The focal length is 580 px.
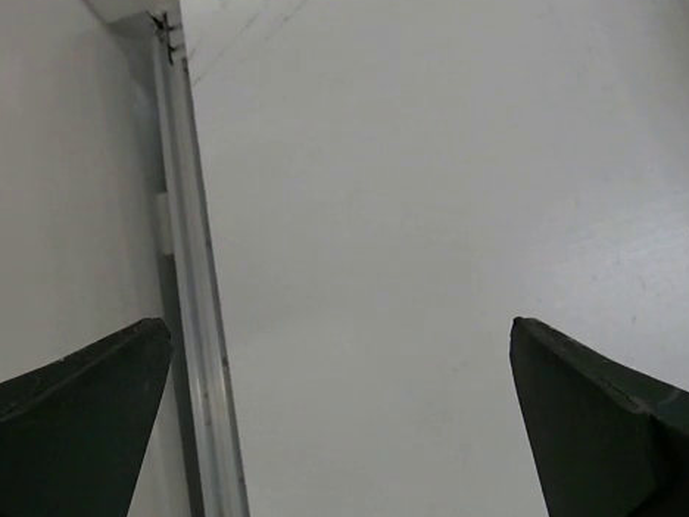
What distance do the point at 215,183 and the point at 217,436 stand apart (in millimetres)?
246

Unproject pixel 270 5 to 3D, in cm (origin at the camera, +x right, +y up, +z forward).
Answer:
(-8.1, 27.6, 63.3)

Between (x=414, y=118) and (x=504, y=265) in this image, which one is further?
(x=414, y=118)

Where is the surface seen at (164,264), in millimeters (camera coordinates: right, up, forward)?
(-194, -7, 623)

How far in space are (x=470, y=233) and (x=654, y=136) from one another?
18.0 centimetres

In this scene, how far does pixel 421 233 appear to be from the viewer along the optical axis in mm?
518

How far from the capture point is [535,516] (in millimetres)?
432

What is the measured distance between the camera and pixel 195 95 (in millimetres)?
621

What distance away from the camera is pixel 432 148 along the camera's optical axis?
539mm

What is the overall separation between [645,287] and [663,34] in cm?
24.0

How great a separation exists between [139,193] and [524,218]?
16.56 inches

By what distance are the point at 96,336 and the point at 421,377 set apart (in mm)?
280

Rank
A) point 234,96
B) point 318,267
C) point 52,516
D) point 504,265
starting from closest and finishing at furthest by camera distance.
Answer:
point 52,516 < point 504,265 < point 318,267 < point 234,96

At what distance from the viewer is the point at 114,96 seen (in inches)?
26.35

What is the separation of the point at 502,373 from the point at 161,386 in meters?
0.371

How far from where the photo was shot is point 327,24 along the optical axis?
608 millimetres

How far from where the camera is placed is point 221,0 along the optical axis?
651mm

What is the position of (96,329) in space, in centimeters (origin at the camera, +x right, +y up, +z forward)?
(-21.4, -6.1, 49.9)

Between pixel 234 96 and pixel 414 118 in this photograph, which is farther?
pixel 234 96

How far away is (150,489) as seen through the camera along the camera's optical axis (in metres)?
0.504

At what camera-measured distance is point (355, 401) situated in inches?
19.30

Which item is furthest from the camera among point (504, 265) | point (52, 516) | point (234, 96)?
point (234, 96)
